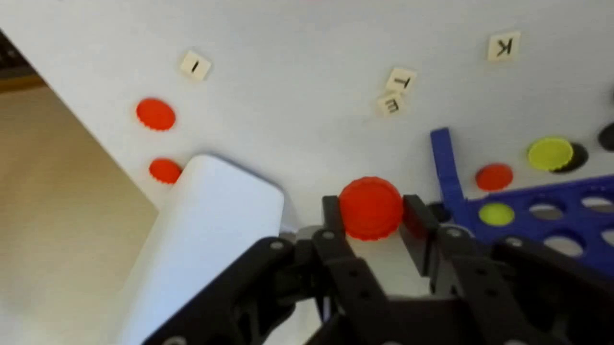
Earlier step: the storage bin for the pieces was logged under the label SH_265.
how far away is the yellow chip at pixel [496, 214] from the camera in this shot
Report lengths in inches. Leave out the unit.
11.1

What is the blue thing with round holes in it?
Part of a disc-dropping game rack

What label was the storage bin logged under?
SH_265

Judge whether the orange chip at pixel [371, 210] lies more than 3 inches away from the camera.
Yes.

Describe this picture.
A black robotic gripper holds a round piece above a pale tabletop scattered with game pieces, lettered tiles and a white object with rounded corners.

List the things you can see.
Gripper, game chips, letter tiles, blue game rack, white object

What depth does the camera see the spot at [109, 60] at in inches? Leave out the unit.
11.0

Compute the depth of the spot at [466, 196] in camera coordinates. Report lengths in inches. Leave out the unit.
14.0

